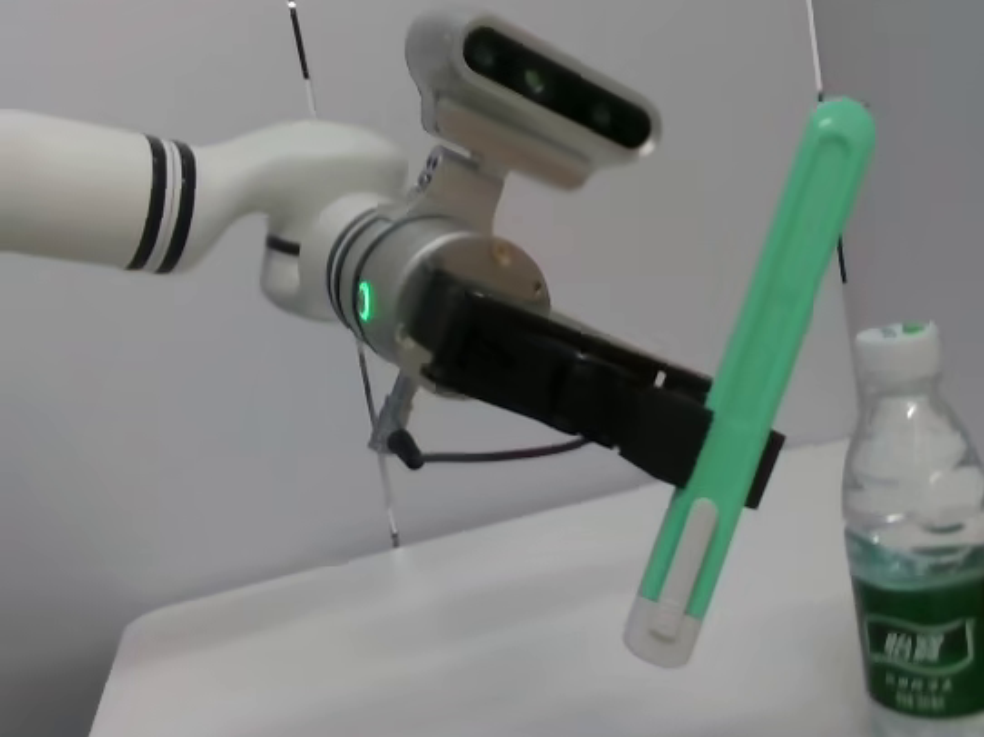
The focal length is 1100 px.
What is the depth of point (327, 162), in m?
0.476
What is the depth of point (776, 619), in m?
0.615
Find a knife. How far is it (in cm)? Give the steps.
Location: (754, 416)
Edges: (720, 370), (783, 392)
Size in pixels = √((783 − 720)² + (392 − 370)²) = 67 px
Real size ≈ 2.1 cm
Distance = focal length × real size / size in pixels = 1100 × 2.1 / 67 = 34.5 cm
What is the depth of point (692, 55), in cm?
87.0
